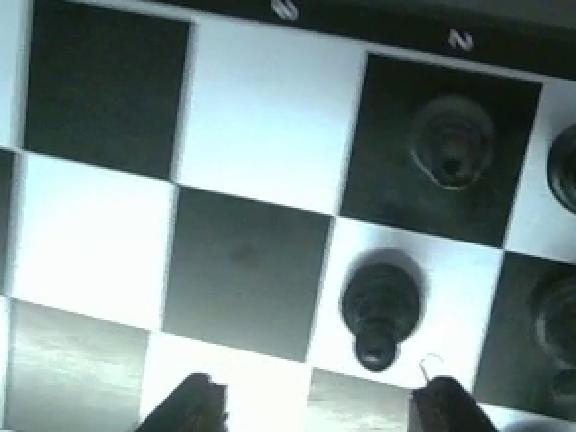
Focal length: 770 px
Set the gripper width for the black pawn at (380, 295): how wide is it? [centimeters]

1.4 cm

